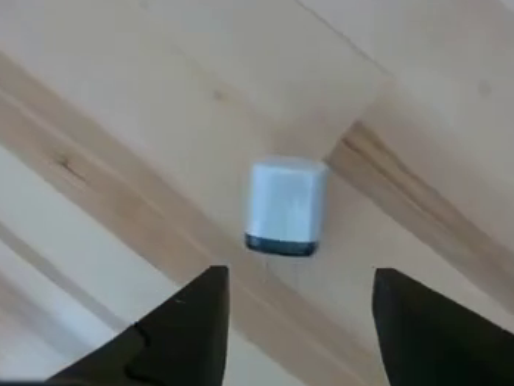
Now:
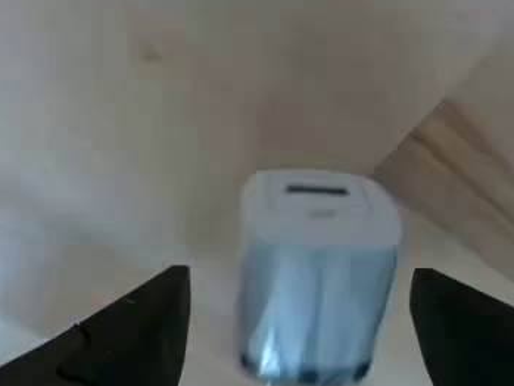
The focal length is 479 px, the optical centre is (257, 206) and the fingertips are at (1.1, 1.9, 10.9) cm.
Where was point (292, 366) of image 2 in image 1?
[269, 240]
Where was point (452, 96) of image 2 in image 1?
[360, 119]
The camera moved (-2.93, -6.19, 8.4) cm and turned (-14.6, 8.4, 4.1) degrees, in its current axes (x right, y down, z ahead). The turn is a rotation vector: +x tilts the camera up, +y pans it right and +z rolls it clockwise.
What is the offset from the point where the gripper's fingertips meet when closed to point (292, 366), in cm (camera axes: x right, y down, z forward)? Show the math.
Match in image 1: (269, 240)
Lens distortion: small
With the camera's turn undone = (269, 240) rotated by (14.6, -8.4, -4.1) degrees = (196, 118)
Shift in y = 118 - 366 = -248 px
Pixels from centre = 118 - 206 = -88 px
Depth = (focal length * move down - pixels from centre * move ahead) / shift = (479 * (-6.19) - (-88) * 8.4) / (-248) = (-2965.01 - (-739.2)) / (-248) = -2225.81 / (-248) = 9.0 cm
Right of the camera = (x - centre x) * depth / focal length = (292 - 257) * 9.0 / 479 = 0.7 cm
Down from the camera = (y - centre y) * depth / focal length = (366 - 206) * 9.0 / 479 = 3.0 cm
Offset = (right, down, depth) - fingertips = (0.7, 3.0, 9.0) - (1.1, 1.9, 10.9) = (-0.4, 1.1, -1.9) cm
If I closed now, would that point be between the fingertips? yes
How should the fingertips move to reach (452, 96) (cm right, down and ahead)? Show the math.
Match in image 1: (360, 119)
Lens distortion: small
With the camera's turn undone = (360, 119) rotated by (14.6, -8.4, -4.1) degrees = (282, -18)
Shift in x = 282 - 452 = -170 px
Pixels from centre = 282 - 257 = 25 px
Depth = (focal length * move right - pixels from centre * move ahead) / shift = (479 * (-2.93) - 25 * 8.4) / (-170) = (-1403.47 - 210) / (-170) = -1613.47 / (-170) = 9.5 cm
Right of the camera = (x - centre x) * depth / focal length = (452 - 257) * 9.5 / 479 = 3.9 cm
Down from the camera = (y - centre y) * depth / focal length = (96 - 206) * 9.5 / 479 = -2.2 cm
Offset = (right, down, depth) - fingertips = (3.9, -2.2, 9.5) - (1.1, 1.9, 10.9) = (2.8, -4.1, -1.4) cm
If I closed now, would that point be between the fingertips? no
